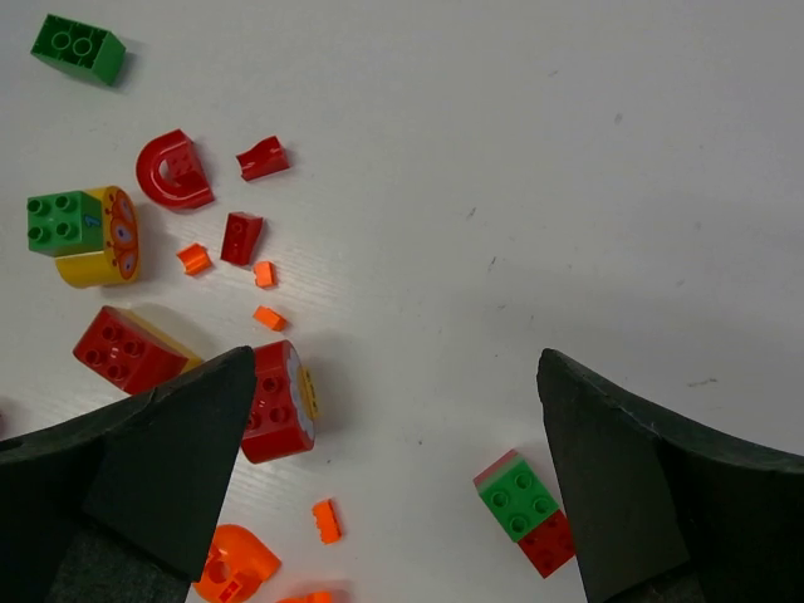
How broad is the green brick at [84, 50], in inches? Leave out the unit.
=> 1.4
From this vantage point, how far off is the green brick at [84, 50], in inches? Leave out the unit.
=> 13.5
